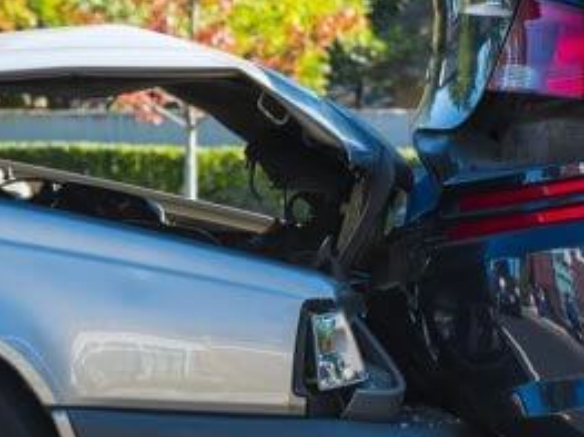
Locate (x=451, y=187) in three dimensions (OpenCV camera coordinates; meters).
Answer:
(0.29, -0.06, 4.49)

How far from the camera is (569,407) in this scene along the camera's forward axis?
4275mm

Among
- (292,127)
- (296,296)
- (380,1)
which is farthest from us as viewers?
(380,1)

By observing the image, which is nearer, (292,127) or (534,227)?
(534,227)

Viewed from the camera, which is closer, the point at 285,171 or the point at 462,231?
the point at 462,231

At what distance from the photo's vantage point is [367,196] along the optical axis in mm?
4901

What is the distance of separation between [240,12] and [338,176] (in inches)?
892

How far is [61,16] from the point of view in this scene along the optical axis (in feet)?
88.5

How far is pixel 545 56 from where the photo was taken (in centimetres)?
438

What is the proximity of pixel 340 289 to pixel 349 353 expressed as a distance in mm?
125

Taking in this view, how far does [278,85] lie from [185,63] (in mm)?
345

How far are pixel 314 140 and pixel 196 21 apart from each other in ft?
65.1

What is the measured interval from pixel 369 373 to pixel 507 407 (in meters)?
0.25

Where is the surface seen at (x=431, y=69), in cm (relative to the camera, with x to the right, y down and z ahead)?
(28, -30, 504)

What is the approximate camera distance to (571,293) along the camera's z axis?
424 centimetres

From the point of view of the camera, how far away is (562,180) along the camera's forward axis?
4301 millimetres

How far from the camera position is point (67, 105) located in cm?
3528

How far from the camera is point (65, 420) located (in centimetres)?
423

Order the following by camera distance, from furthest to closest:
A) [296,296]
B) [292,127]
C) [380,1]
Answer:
[380,1]
[292,127]
[296,296]

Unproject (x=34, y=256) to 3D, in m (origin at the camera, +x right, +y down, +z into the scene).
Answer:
(-0.43, 0.06, 4.23)

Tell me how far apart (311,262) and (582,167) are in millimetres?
1080

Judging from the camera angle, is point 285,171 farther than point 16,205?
Yes

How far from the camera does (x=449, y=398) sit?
4497mm
